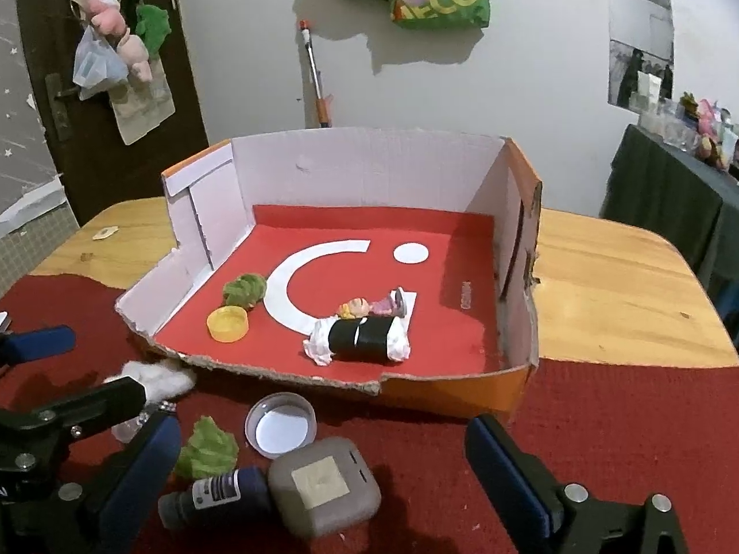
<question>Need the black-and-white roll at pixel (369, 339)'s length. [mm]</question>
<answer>64 mm.</answer>
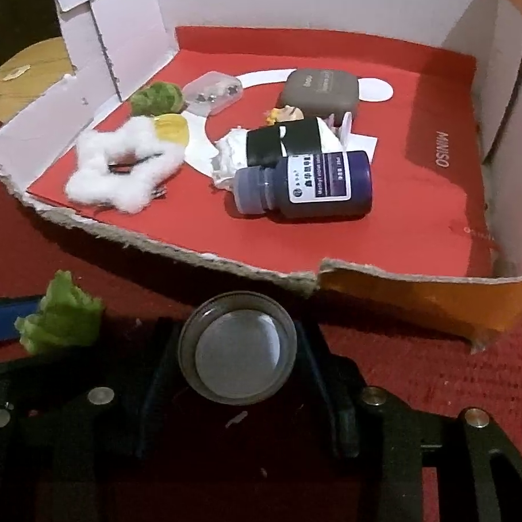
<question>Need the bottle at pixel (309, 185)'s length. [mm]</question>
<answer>58 mm.</answer>
